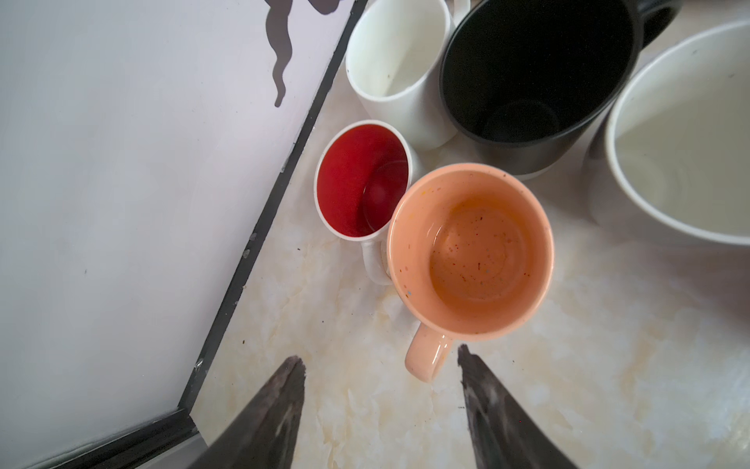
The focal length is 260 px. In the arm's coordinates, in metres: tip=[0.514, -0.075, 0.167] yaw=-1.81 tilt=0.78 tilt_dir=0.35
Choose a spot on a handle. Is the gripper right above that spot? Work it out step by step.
Handle: pixel (431, 344)
Spot straight below the gripper: (432, 334)
Error right in the picture ≈ -0.002 m
Error up in the picture ≈ -0.006 m
Picture right, in the arm's axes = (cos(yaw), sin(yaw)) = (cos(-1.81), sin(-1.81)) = (-0.237, -0.972)
Picture up, in the arm's axes = (-sin(yaw), cos(yaw)) = (0.972, -0.237)
Move = error right × picture right + error up × picture up = -0.002 × (-0.237, -0.972) + (-0.006) × (0.972, -0.237) = (-0.005, 0.003) m
Goal = tip + move = (0.514, -0.075) + (-0.005, 0.003) = (0.509, -0.072) m
Length of the move = √((-0.005)² + 0.003²) = 0.006 m
Lined up (within 0.02 m)? 0.006 < 0.02, so yes
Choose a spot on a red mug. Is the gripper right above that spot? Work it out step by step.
Red mug: pixel (368, 170)
Spot straight below the gripper: (432, 334)
Error right in the picture ≈ -0.075 m
Error up in the picture ≈ 0.125 m
Picture right, in the arm's axes = (cos(yaw), sin(yaw)) = (cos(-1.81), sin(-1.81)) = (-0.237, -0.972)
Picture up, in the arm's axes = (-sin(yaw), cos(yaw)) = (0.972, -0.237)
Move = error right × picture right + error up × picture up = -0.075 × (-0.237, -0.972) + 0.125 × (0.972, -0.237) = (0.139, 0.043) m
Goal = tip + move = (0.514, -0.075) + (0.139, 0.043) = (0.653, -0.032) m
Length of the move = √(0.139² + 0.043²) = 0.145 m
Lined up (within 0.02 m)? 0.145 ≥ 0.02, so no
